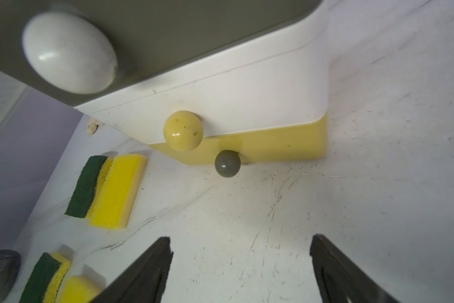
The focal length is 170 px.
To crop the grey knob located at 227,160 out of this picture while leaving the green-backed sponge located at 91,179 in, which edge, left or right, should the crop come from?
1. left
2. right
2
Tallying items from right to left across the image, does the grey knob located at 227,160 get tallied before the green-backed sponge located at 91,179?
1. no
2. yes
2
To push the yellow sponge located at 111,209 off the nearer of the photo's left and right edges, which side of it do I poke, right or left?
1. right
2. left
1
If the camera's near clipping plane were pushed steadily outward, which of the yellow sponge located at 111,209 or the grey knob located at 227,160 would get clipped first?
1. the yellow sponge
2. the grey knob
2
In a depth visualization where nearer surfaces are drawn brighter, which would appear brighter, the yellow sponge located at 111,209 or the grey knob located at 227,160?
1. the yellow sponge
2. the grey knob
2
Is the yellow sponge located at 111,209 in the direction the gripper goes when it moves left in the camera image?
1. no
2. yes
2
